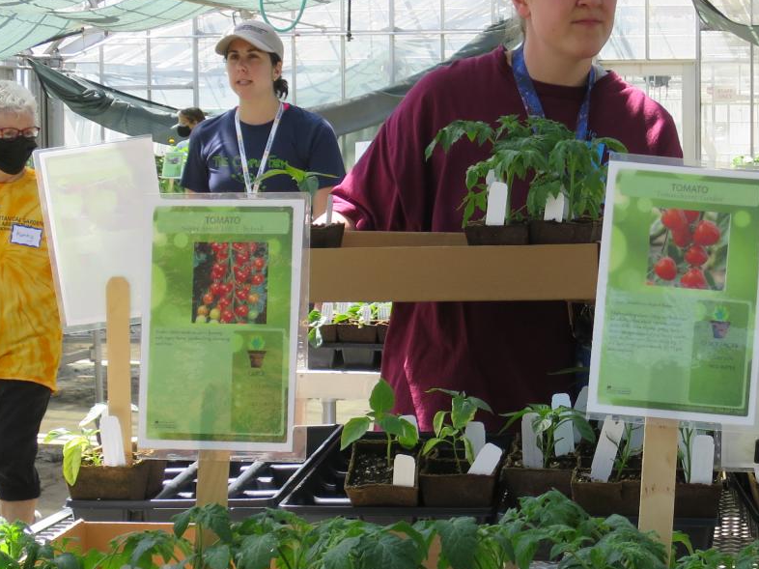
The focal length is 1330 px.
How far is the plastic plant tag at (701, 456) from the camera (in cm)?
178.6
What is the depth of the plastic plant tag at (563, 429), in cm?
198.4
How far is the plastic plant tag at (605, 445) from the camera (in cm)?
177.9
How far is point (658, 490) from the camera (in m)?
1.43
